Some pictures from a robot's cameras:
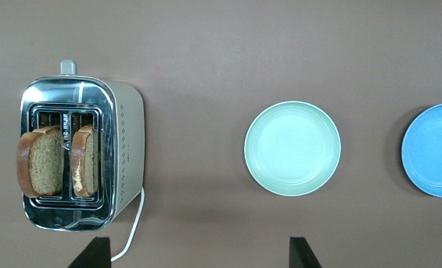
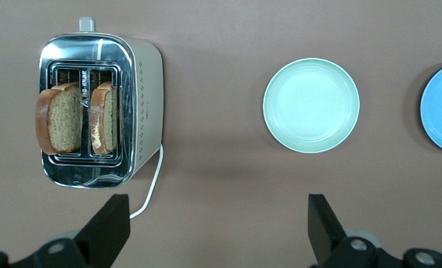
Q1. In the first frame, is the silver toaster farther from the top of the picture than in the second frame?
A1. yes

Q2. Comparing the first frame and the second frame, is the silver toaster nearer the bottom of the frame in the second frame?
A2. no

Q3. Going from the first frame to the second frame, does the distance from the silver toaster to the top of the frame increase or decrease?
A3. decrease

